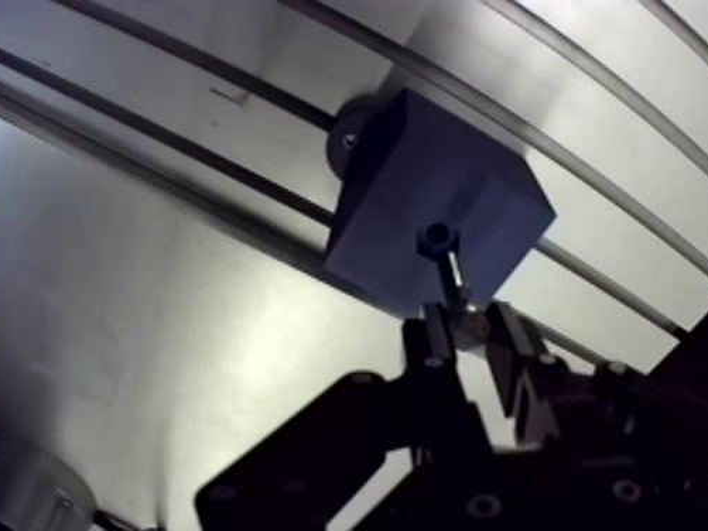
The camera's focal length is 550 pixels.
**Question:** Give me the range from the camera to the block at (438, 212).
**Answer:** About 0.22 m.

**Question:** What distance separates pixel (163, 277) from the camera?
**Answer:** About 0.32 m.

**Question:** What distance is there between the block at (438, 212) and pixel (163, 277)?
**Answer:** About 0.19 m.

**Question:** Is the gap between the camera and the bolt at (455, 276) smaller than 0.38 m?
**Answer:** Yes.

